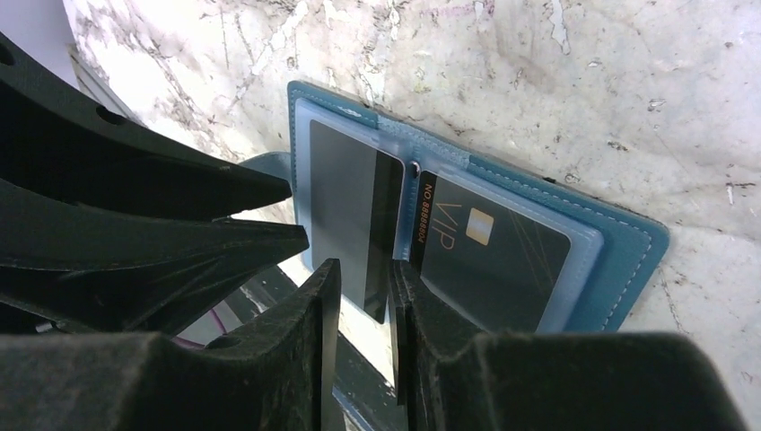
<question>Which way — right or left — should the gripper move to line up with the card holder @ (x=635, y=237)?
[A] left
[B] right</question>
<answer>[B]</answer>
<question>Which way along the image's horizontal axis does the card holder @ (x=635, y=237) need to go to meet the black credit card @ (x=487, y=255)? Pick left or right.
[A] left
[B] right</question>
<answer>[A]</answer>
